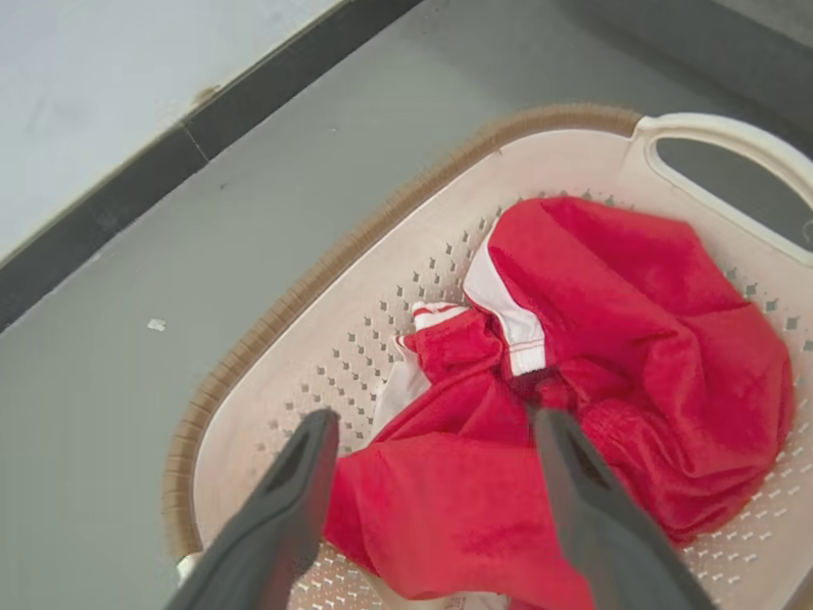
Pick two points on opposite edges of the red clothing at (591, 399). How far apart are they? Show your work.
True size ~ 21.4 cm
Edge pixels: (429, 597), (708, 257)
Apparent size = sqrt((708 - 429)**2 + (597 - 257)**2) = 440 px
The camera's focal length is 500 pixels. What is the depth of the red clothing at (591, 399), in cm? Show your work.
Depth = focal length * true size / apparent size = 500 * 21.4 / 440 = 24.3 cm
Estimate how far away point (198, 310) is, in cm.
40.5
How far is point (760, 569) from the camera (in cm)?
19.9
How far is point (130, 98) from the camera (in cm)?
37.9
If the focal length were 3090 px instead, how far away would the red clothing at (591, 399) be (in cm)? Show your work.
Depth = focal length * true size / apparent size = 3090 * 21.4 / 440 = 150.3 cm
